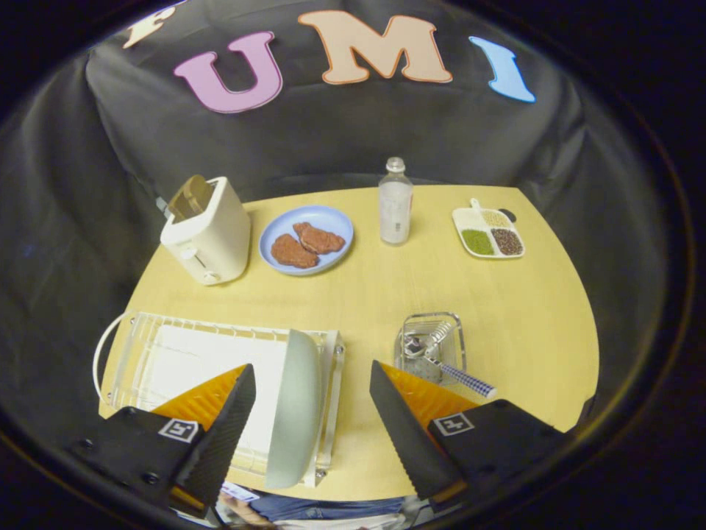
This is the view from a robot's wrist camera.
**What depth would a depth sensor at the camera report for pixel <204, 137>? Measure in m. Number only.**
0.540

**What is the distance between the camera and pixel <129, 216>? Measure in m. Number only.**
0.555

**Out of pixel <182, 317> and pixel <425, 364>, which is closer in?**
pixel <425, 364>

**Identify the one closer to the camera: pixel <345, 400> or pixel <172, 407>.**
pixel <172, 407>

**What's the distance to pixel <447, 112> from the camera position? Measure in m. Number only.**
0.501

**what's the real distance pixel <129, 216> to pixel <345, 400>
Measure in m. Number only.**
0.923

